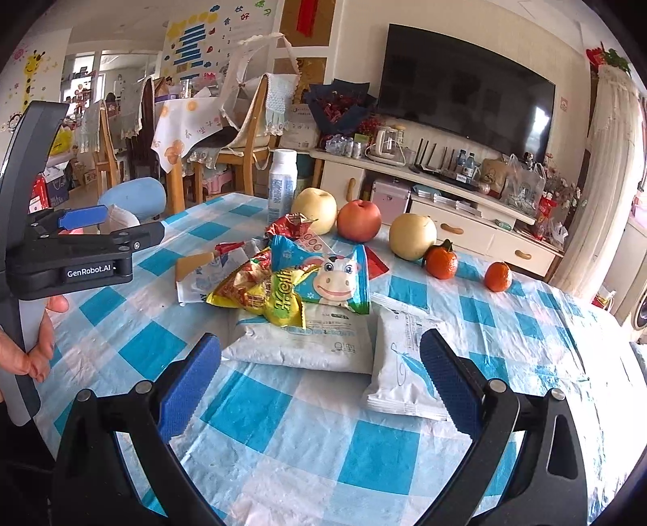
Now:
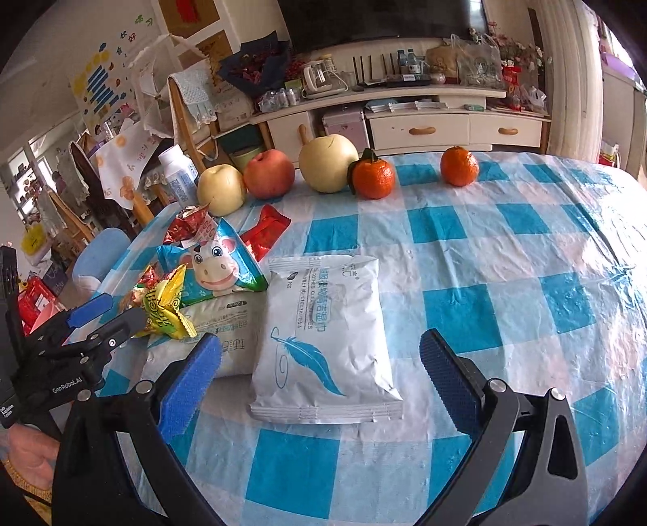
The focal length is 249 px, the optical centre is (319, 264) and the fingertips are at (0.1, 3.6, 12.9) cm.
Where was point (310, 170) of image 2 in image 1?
[403, 236]
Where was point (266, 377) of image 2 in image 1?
[390, 376]
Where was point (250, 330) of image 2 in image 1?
[359, 340]
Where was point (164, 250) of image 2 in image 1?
[285, 242]
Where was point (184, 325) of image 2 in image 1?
[302, 316]
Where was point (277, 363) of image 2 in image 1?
[398, 367]
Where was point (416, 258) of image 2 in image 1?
[465, 329]
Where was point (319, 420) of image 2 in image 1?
[418, 413]
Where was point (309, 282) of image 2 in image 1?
[409, 320]
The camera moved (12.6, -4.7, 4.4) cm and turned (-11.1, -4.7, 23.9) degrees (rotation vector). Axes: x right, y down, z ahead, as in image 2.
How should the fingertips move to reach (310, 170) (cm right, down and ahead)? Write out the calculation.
Same point in image 1: (403, 236)
Lens distortion: small
Corrected for the turn = (403, 236) rotated by (11.1, 4.7, -23.9) degrees = (400, 146)
Disparity in x = 400 - 310 = 90 px
Pixels from centre = 400 - 319 = 81 px
Depth = (focal length × move right - pixels from centre × move ahead) / disparity = (249 × 12.6 - 81 × 4.4) / 90 = (3137.4 - 356.4) / 90 = 2781 / 90 = 30.9 cm
Right of the camera ≈ -1.2 cm
Down from the camera ≈ -12.3 cm
From the fingertips = (right, down, depth) - fingertips = (-1.2, -12.3, 30.9) - (0.1, 3.6, 12.9) = (-1.3, -15.9, 18.0) cm
Between the fingers? no
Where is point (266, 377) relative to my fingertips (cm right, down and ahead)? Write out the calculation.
Same point in image 1: (390, 376)
Lens distortion: too large to triangulate
Depth ≈ 13.7 cm
Right of the camera ≈ -3.2 cm
Down from the camera ≈ 6.9 cm
From the fingertips = (right, down, depth) - fingertips = (-3.2, 6.9, 13.7) - (0.1, 3.6, 12.9) = (-3.3, 3.3, 0.8) cm
Between the fingers? no
